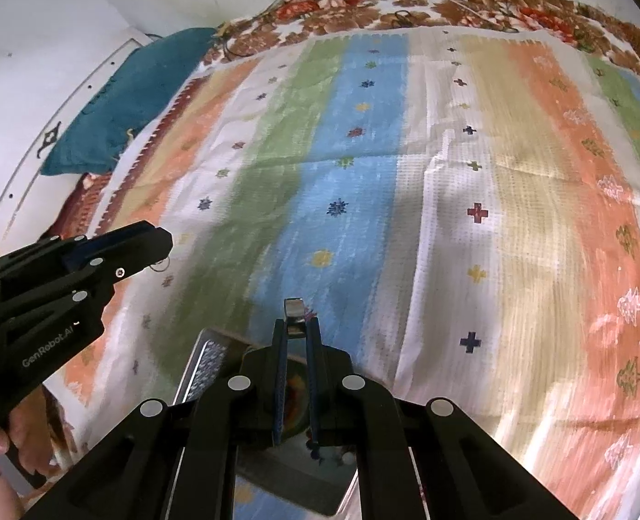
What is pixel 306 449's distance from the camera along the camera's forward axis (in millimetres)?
189

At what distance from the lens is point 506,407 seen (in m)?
0.153

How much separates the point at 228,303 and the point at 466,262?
0.225 meters

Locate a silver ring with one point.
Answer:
[293,308]

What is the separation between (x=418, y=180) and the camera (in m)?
0.262

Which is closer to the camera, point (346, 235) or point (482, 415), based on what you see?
point (482, 415)

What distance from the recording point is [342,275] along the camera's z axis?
251mm

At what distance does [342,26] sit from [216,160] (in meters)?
0.466

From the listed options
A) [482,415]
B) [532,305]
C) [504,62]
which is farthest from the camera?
[504,62]

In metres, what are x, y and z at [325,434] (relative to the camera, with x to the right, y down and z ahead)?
(0.002, 0.045, 0.064)

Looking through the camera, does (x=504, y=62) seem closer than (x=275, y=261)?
No

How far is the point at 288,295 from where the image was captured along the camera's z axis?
260 millimetres

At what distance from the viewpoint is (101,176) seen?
56.6cm

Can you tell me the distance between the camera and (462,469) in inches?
1.73

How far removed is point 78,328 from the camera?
2.85 inches

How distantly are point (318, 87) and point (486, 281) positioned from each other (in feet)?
1.246

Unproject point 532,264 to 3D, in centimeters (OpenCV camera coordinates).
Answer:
(18.1, 0.4, 19.2)

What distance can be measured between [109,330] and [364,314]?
1.144 ft
